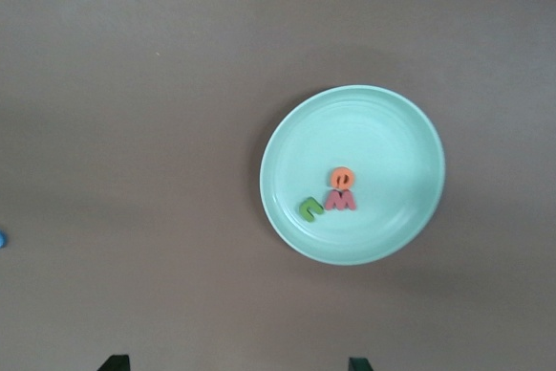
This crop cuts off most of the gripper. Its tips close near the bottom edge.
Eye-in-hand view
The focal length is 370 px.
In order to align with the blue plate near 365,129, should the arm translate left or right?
right
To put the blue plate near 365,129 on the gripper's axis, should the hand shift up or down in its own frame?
up
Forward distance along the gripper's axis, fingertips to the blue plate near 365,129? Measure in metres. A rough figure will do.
0.25 m
